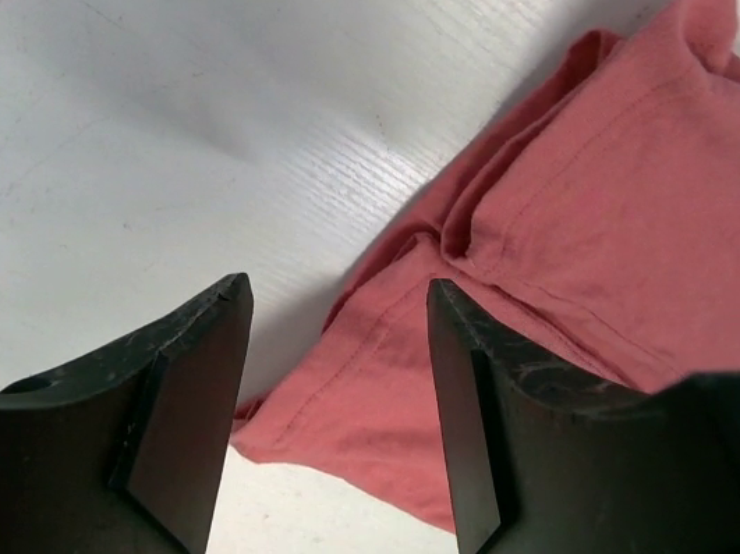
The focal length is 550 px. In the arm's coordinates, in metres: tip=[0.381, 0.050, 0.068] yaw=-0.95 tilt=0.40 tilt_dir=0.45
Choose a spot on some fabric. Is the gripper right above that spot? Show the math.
Fabric: at (627, 219)
Spot straight below the gripper: (331, 210)
Error right in the image ~ 0.107 m
Error up in the image ~ -0.005 m
Image right, in the arm's axes = (cos(yaw), sin(yaw)) = (cos(-0.95), sin(-0.95)) = (0.582, -0.813)
Image up, in the arm's axes = (-sin(yaw), cos(yaw)) = (0.813, 0.582)
Move = error right * image right + error up * image up = 0.107 * (0.582, -0.813) + (-0.005) * (0.813, 0.582) = (0.058, -0.090) m
Target = tip + move = (0.381, 0.050) + (0.058, -0.090) = (0.439, -0.040) m
Length of the move = sqrt(0.058**2 + (-0.090)**2) = 0.107 m
Lined up (within 0.02 m)? 0.107 >= 0.02, so no
